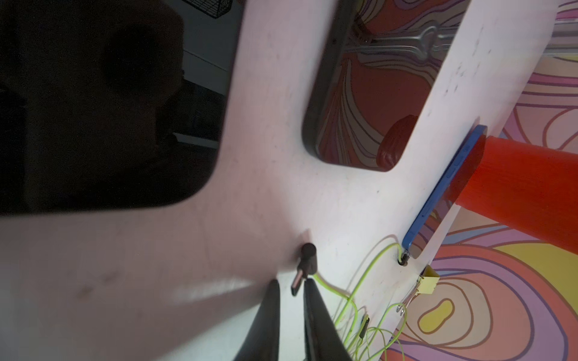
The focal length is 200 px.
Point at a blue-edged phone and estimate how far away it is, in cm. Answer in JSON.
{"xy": [466, 159], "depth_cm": 20.9}
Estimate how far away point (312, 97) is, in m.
0.07
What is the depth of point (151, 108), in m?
0.04
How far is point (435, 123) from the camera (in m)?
0.15
